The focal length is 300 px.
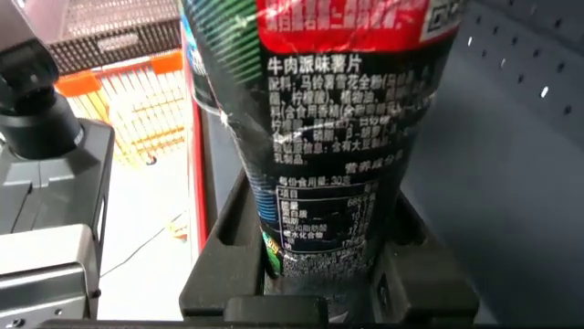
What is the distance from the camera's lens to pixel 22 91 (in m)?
0.336

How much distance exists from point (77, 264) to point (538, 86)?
0.507 m

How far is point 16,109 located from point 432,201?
1.543 ft

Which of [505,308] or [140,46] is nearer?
[505,308]

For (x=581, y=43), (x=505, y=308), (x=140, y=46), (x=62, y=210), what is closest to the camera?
(x=505, y=308)

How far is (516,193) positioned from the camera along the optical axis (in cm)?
22.8

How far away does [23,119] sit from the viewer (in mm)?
365

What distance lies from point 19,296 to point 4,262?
41mm

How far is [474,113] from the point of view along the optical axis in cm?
29.7

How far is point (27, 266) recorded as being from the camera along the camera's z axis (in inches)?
12.83

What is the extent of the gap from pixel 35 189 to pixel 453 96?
52.9 cm

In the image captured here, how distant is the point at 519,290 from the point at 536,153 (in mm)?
131

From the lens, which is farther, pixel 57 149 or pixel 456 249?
pixel 57 149

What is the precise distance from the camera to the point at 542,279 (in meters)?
0.186

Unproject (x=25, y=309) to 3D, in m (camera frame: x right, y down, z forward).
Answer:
(-0.289, 0.158, 0.319)

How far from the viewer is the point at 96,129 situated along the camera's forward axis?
442 mm

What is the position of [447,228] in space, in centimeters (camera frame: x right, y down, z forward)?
(11.2, 4.7, 21.2)

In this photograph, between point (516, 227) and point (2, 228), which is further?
point (2, 228)

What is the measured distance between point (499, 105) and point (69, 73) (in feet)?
2.337

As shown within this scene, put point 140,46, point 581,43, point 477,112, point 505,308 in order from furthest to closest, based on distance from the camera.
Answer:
point 140,46
point 477,112
point 581,43
point 505,308

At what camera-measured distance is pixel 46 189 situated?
1.274 feet

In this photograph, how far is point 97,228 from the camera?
376mm

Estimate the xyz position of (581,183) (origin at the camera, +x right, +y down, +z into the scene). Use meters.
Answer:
(0.225, 0.015, 0.228)
